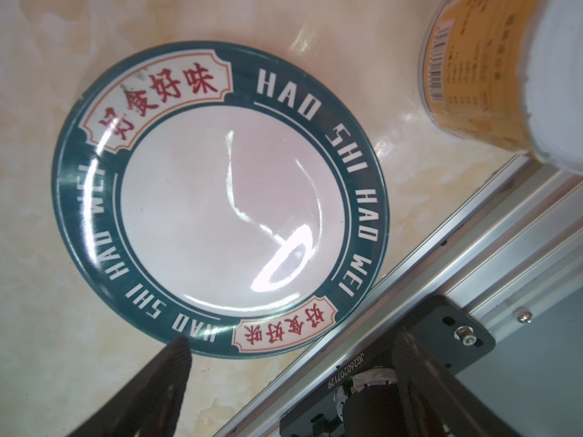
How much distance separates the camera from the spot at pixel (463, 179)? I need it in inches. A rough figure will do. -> 6 in.
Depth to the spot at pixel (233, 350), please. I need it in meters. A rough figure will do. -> 0.18 m.
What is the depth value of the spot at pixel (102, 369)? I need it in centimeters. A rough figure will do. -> 21 cm.
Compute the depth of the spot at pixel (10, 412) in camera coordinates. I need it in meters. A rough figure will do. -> 0.24 m.
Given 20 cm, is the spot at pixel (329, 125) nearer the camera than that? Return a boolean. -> True
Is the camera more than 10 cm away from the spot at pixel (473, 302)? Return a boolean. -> True
